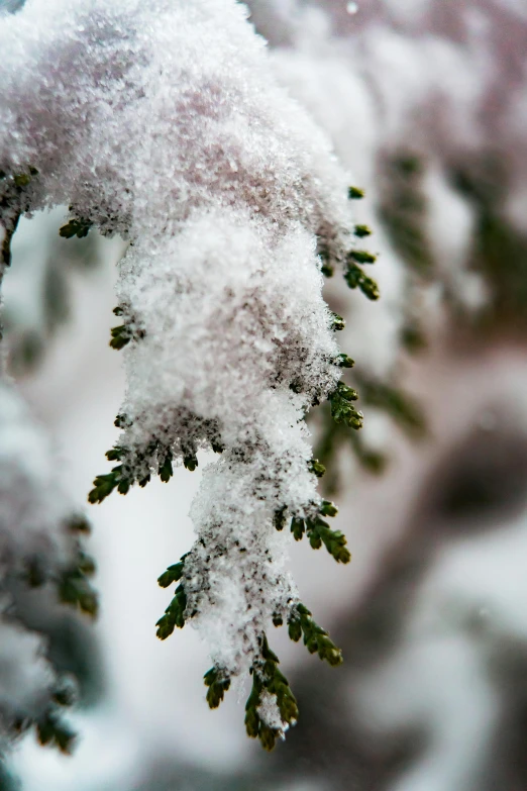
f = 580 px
what's the real distance the green sprig at [274, 687] to the spot at [172, 52]
Answer in m.
0.112m
Say the depth of the green sprig at [274, 687]. Answer in m.
0.100m
Less than 0.2m from the camera: is that where the spot at [142, 418] is? (Y/N)
Y
I need to know: is the spot at [172, 52] over 0.2m from the camera? (Y/N)
N
Judging from the image, how far is the spot at [163, 99] from the spot at [142, 418]? Answer in m.
0.054m
